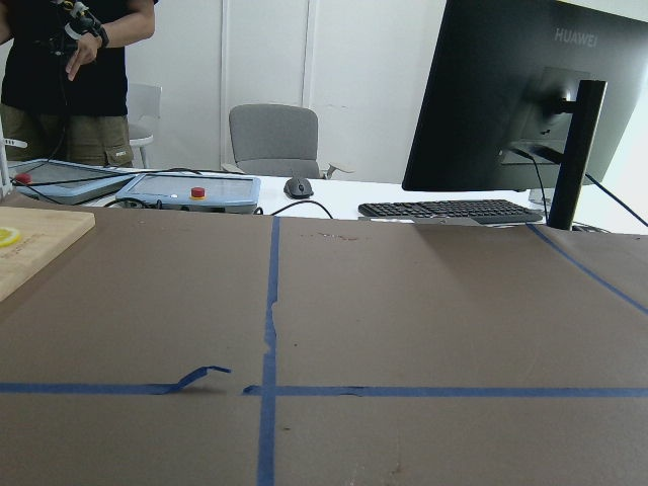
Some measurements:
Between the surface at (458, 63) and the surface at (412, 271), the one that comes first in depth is the surface at (412, 271).
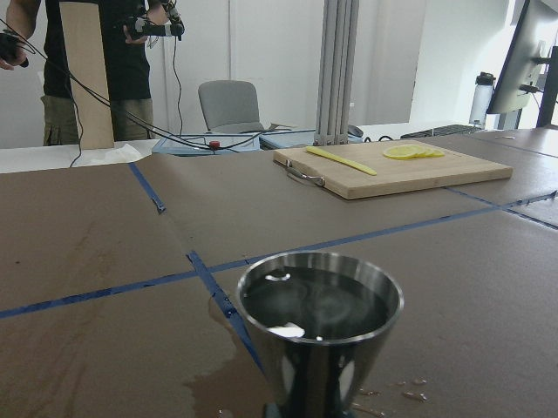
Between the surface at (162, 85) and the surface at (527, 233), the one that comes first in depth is the surface at (527, 233).
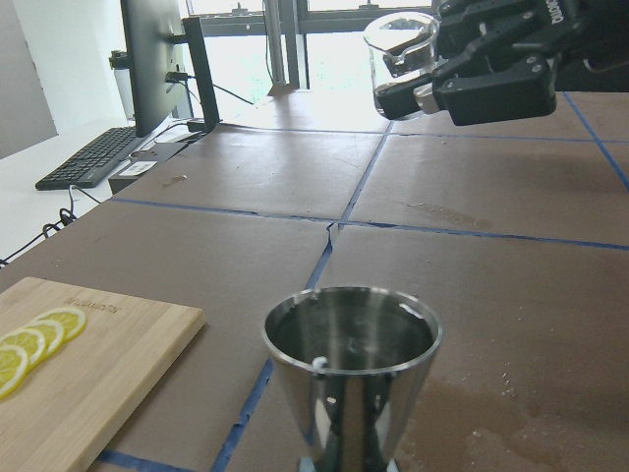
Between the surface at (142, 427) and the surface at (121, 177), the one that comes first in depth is the surface at (142, 427).
